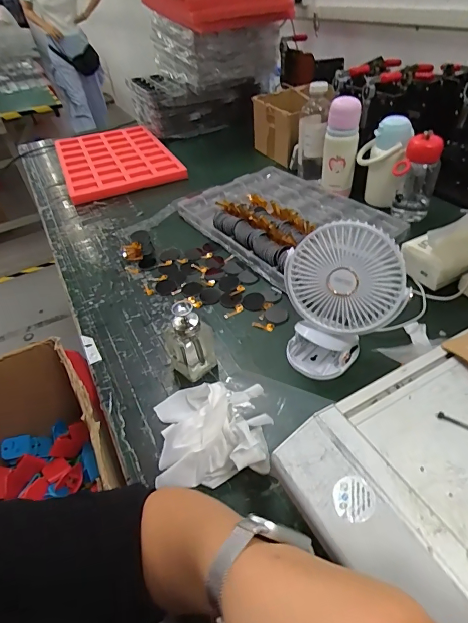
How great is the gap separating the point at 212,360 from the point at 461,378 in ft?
1.091

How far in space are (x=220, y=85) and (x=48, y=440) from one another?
1.246 metres

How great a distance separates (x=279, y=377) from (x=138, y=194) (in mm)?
816

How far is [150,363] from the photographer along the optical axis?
60.9 cm

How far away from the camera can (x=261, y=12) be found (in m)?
1.238

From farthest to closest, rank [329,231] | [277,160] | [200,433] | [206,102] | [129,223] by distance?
1. [206,102]
2. [277,160]
3. [129,223]
4. [329,231]
5. [200,433]

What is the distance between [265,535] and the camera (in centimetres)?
20.8

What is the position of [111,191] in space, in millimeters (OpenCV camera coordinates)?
(-355, -348, 1114)

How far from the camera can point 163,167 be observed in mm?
1204

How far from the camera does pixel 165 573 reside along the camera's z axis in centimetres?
29.6

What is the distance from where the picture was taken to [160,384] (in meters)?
0.575

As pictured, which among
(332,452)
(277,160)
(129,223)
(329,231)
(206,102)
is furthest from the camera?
(206,102)

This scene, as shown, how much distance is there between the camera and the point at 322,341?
0.548 metres

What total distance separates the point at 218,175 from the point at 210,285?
652 millimetres

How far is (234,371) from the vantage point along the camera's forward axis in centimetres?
57.7

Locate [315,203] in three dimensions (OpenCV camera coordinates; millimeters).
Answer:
(191, -252, 901)

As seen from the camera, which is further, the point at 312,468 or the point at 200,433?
the point at 200,433

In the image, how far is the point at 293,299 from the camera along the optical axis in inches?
21.71

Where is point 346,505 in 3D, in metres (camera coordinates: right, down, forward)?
(0.086, 0.149, 0.294)

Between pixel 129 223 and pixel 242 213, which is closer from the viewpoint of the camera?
pixel 242 213

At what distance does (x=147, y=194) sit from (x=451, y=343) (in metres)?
0.984

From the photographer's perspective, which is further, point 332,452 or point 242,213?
point 242,213

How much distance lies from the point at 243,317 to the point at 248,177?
535mm
